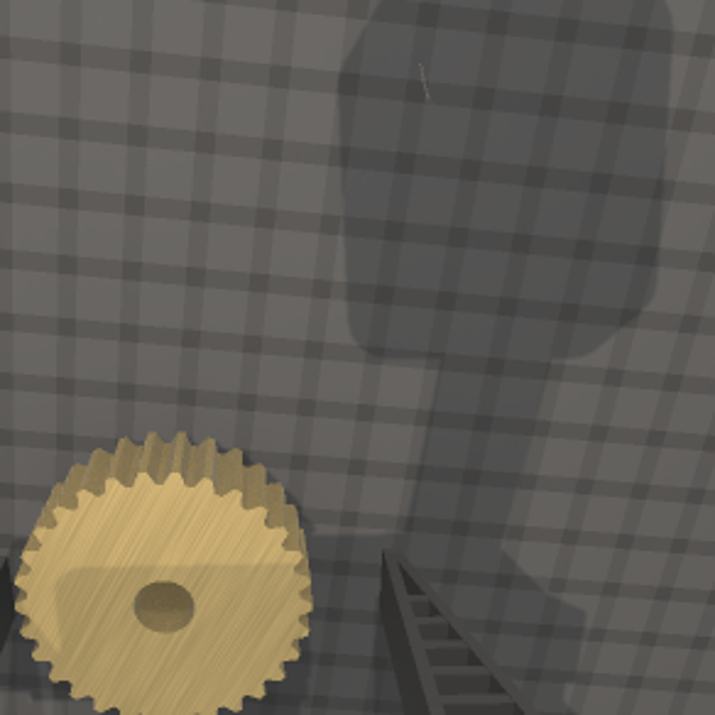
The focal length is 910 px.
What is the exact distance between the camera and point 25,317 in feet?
0.50

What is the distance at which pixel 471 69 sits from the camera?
0.492ft

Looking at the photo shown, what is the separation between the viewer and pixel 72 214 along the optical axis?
0.486 feet

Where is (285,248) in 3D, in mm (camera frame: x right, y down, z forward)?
(-12, -18, 154)

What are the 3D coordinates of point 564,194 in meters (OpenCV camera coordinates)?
(0.033, -0.026, 0.157)

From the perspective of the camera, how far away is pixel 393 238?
0.16 meters

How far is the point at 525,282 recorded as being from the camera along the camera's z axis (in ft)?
0.53

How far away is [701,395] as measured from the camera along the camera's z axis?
0.561ft

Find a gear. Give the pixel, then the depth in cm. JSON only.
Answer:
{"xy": [175, 542], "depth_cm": 14.8}

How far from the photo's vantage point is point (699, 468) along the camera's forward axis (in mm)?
176

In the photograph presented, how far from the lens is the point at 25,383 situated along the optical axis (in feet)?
0.51
